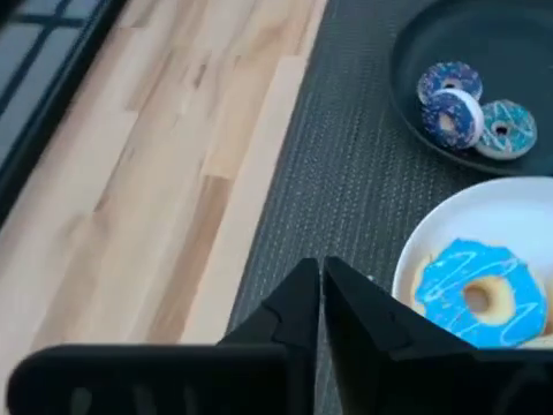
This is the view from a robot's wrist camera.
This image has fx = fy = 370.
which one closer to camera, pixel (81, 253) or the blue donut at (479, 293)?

blue donut at (479, 293)

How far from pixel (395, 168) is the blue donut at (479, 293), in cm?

12.1

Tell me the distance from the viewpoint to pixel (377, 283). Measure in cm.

28.0

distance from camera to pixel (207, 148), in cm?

36.3

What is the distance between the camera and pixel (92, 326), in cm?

31.6

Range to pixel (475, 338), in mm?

222

